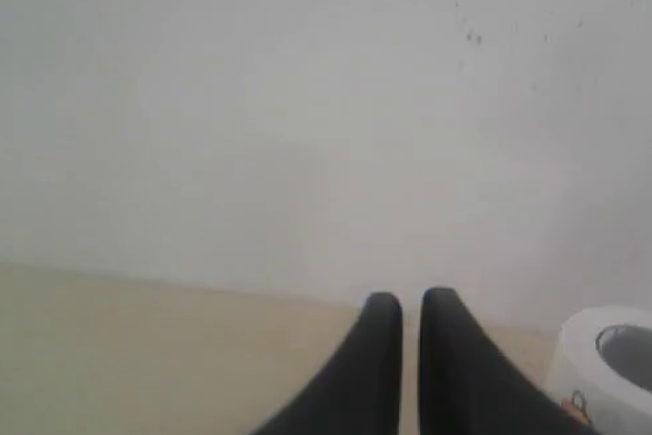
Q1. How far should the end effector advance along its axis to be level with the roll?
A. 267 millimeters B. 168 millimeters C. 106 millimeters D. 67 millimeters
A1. C

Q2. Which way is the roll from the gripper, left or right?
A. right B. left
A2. A

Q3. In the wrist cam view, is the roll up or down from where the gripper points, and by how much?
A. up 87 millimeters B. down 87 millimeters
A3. B

